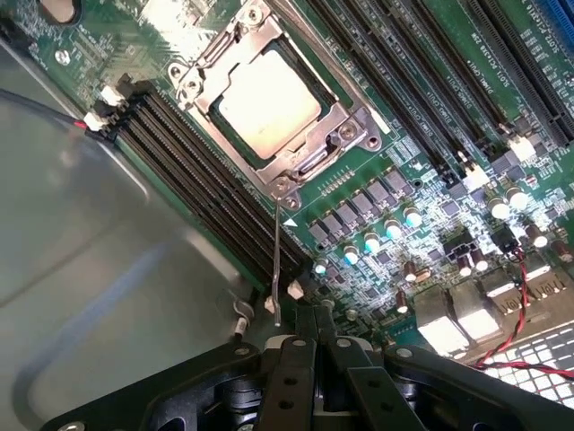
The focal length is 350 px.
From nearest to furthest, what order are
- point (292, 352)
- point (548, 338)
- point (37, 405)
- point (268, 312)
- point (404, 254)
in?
point (292, 352) < point (37, 405) < point (548, 338) < point (404, 254) < point (268, 312)

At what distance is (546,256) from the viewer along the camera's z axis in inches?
7.11

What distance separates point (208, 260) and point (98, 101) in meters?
0.112

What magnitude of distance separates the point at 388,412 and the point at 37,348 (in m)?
0.130

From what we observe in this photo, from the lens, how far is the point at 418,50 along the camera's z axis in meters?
0.157

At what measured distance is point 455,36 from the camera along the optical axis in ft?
0.505

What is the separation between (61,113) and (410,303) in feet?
0.769

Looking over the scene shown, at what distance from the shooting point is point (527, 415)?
0.073 meters

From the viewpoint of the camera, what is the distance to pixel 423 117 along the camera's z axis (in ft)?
0.556

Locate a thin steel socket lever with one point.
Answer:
[275,260]

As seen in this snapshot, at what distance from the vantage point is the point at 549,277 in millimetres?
176

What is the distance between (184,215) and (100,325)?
3.56 inches

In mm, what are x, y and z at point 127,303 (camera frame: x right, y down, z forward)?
(-77, 41, 171)

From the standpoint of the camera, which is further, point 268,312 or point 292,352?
point 268,312

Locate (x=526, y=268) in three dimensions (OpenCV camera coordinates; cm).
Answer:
(12.4, 2.5, 18.1)

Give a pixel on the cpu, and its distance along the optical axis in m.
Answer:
(269, 102), 0.177 m

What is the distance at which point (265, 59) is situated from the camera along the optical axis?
0.555 feet

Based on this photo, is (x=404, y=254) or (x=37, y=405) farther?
(x=404, y=254)

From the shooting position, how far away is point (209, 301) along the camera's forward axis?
21.3 cm
